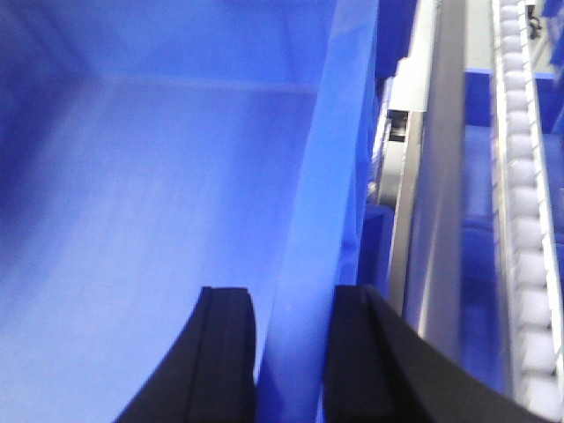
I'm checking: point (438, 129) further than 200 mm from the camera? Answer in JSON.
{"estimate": true}
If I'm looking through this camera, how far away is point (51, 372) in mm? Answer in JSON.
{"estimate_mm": 267}
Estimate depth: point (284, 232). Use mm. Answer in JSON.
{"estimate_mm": 303}
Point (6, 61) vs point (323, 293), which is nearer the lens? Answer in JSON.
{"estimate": "point (323, 293)"}
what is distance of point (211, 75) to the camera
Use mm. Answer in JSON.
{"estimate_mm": 364}
